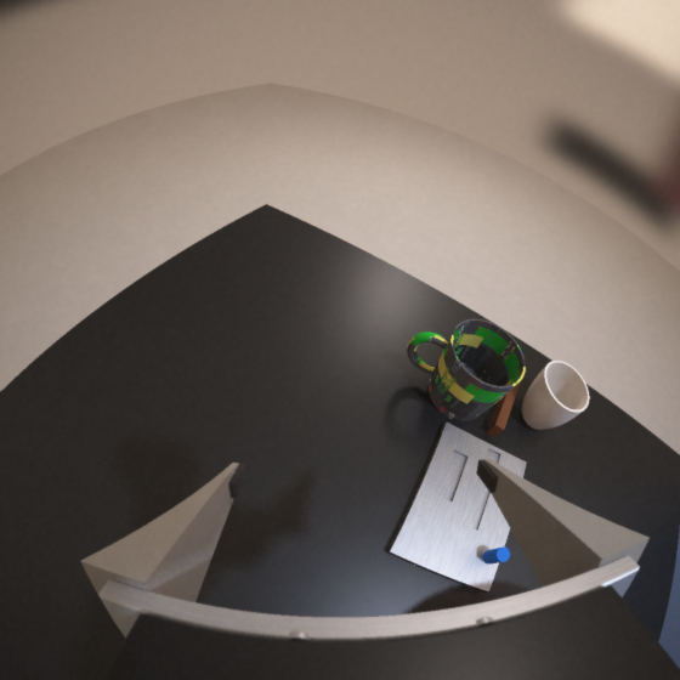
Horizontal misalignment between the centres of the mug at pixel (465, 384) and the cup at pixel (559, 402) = 10.7 centimetres
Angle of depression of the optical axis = 50 deg
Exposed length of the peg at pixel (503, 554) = 2.4 centimetres
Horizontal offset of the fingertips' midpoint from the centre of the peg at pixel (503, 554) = 15.2 centimetres
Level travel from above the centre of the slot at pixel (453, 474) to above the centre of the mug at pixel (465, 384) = 10.1 centimetres
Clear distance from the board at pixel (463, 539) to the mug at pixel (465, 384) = 1.1 centimetres
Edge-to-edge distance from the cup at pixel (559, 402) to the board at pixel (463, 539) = 4.7 centimetres
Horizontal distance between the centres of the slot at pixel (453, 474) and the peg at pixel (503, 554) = 8.7 centimetres
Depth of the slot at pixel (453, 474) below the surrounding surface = 0.4 centimetres
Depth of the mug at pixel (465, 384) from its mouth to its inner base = 6.9 centimetres
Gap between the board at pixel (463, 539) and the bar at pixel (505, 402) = 1.6 centimetres
